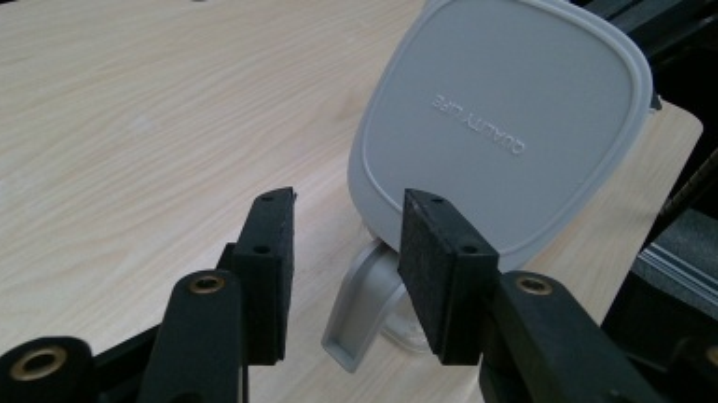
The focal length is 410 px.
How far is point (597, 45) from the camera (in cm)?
13.1
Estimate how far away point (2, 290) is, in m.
0.228
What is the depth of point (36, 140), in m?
0.302
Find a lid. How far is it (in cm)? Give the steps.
Location: (508, 111)
Opposite edges: (382, 76), (599, 184)
Span in pixels = sqrt((599 - 382)**2 + (184 - 76)**2) = 242 px
Physical span ~ 8.9 cm
Depth = focal length * physical span / span in pixels = 410 * 8.9 / 242 = 15.1 cm
